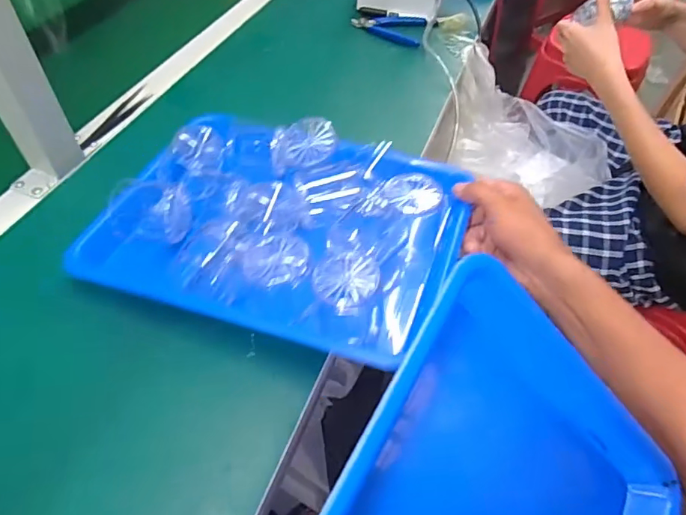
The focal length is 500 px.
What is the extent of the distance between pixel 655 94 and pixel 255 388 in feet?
7.521

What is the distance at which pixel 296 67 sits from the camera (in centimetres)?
70.3

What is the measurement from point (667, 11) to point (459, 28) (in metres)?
0.304

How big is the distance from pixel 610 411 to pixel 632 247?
50.2 cm

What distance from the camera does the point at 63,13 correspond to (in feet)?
3.518

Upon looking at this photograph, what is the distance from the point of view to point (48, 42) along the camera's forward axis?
1089 mm

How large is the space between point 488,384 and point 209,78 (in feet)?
1.805

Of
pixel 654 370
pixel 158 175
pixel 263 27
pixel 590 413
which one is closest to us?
pixel 590 413

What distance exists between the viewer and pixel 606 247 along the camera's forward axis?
0.741m

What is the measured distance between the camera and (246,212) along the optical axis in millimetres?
449

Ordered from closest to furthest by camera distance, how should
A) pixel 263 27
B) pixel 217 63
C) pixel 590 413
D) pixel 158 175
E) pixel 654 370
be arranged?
pixel 590 413
pixel 654 370
pixel 158 175
pixel 217 63
pixel 263 27

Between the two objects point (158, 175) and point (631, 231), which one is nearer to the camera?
point (158, 175)

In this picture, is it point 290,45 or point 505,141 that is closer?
point 290,45

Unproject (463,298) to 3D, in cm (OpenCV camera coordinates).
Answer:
(6.4, 2.1, 26.3)

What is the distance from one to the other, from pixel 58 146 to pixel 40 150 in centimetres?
1.7

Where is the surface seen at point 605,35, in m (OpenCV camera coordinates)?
(0.355, -0.300, 0.651)

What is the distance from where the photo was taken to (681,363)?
377mm

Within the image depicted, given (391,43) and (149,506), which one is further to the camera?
(391,43)

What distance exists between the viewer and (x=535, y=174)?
88.9 cm

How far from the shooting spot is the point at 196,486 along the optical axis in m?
0.402

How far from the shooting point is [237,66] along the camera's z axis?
2.205 ft

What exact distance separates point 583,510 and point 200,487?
0.281 m

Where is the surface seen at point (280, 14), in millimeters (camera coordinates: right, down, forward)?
(-99, -387, 773)
